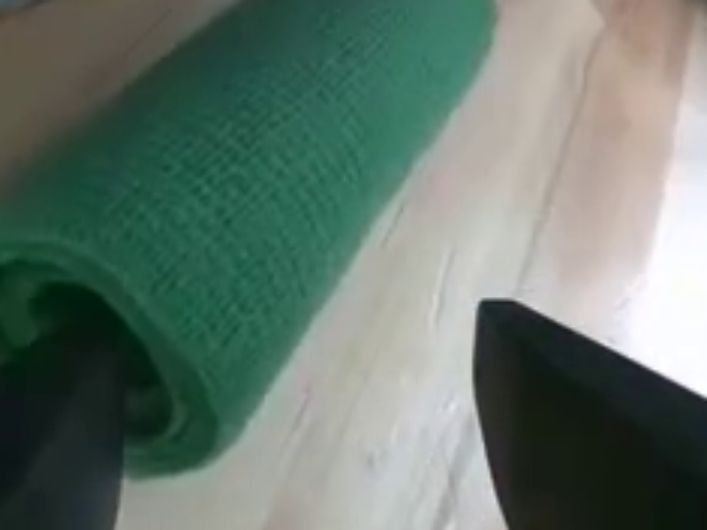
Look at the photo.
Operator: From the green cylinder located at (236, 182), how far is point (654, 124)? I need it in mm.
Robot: Approximately 191 mm.
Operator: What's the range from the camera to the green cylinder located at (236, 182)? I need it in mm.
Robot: The green cylinder located at (236, 182) sits about 111 mm away.
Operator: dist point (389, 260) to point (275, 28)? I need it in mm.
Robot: I get 53 mm.
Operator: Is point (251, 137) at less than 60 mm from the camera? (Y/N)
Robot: N
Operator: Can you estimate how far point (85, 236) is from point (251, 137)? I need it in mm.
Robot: It comes to 28 mm.
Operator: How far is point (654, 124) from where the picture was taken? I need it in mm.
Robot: Looks like 274 mm.
